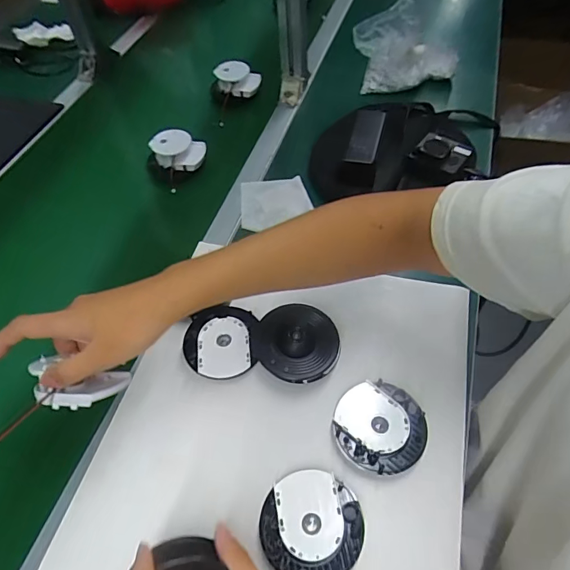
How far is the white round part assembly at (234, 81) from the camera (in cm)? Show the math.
Endpoints: (213, 76), (261, 76)
True span ≈ 9.1 cm
Apparent span = 261 − 213 = 48 px
Focal length ≈ 430 px
Depth = focal length × true span / apparent span = 430 × 9.1 / 48 = 81.5 cm
